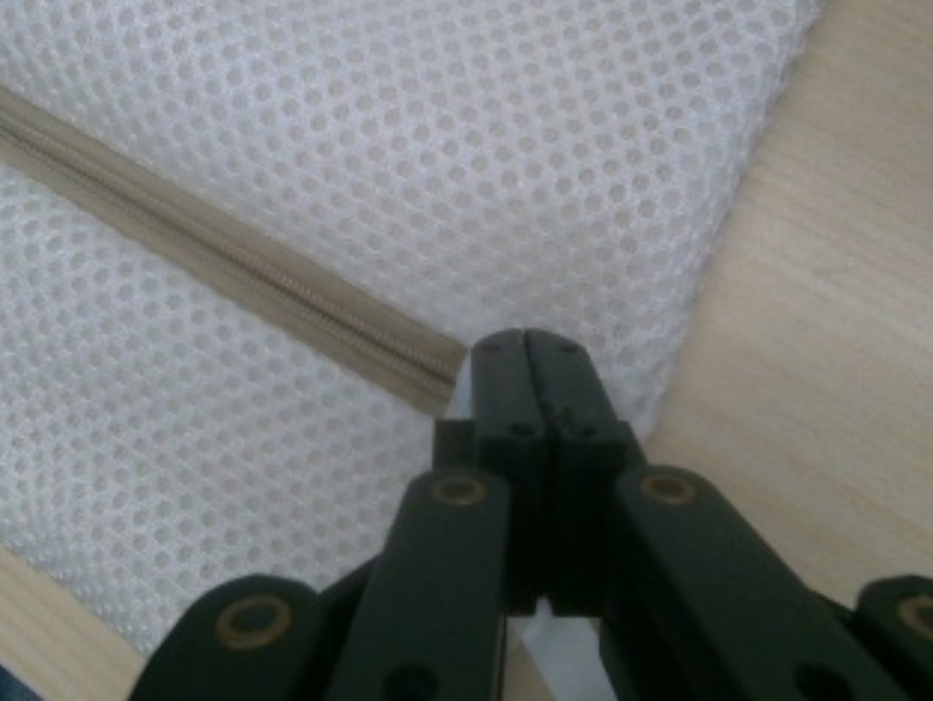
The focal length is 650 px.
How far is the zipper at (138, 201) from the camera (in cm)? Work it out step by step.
True size ≈ 1.5 cm
Opposite edges: (122, 231), (154, 174)
Size in pixels = sqrt((154 - 122)^2 + (231 - 174)^2) = 65 px
Depth = focal length * true size / size in pixels = 650 * 1.5 / 65 = 15.0 cm
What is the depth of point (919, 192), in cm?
11.6
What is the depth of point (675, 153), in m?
0.123
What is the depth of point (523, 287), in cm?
12.1
